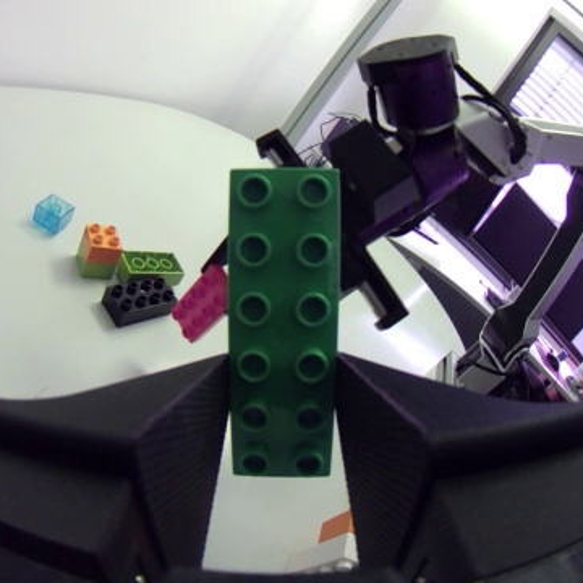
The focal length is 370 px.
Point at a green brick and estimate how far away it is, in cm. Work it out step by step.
Location: (284, 217)
Edge pixels: (229, 322), (337, 322)
Apparent size = 337 − 229 = 108 px
True size ≈ 3.1 cm
Distance = focal length × true size ÷ apparent size = 370 × 3.1 ÷ 108 = 10.6 cm
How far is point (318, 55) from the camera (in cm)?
127.2
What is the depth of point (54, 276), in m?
0.28
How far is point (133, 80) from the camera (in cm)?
75.0
